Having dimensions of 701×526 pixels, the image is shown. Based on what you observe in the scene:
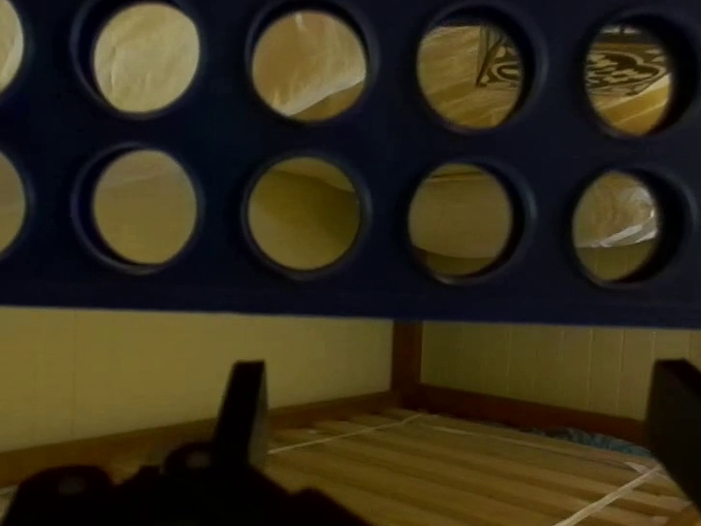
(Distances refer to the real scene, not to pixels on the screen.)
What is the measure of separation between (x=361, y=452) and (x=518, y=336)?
0.570 metres

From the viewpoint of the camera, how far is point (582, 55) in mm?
148

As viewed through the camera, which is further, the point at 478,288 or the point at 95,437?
the point at 95,437

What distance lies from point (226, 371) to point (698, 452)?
5.101 feet

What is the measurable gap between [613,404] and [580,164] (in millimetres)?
1677

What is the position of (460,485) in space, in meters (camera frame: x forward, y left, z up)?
(1.322, -0.205, -0.417)

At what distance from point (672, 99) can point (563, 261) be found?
4.3cm

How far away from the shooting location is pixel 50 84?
0.461ft

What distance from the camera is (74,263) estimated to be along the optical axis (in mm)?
143

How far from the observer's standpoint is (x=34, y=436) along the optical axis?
1.297 m

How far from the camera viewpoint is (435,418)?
1847 millimetres

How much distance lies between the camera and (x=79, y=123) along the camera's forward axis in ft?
0.465

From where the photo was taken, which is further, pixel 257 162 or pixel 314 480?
pixel 314 480

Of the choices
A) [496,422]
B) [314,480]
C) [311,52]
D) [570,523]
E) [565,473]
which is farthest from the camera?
[496,422]

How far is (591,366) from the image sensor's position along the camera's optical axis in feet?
5.657

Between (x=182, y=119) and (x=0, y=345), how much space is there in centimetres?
127.0

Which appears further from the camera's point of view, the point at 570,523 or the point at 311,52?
the point at 570,523

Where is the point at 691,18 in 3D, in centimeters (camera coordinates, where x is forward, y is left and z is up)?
(14.9, -6.9, 4.9)

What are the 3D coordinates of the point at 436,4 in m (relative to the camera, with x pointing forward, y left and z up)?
(0.144, -0.017, 0.051)

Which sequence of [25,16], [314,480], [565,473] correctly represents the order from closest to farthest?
[25,16]
[314,480]
[565,473]

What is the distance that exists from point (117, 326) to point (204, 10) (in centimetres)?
137.1

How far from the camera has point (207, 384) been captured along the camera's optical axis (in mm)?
1594

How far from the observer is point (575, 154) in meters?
0.149
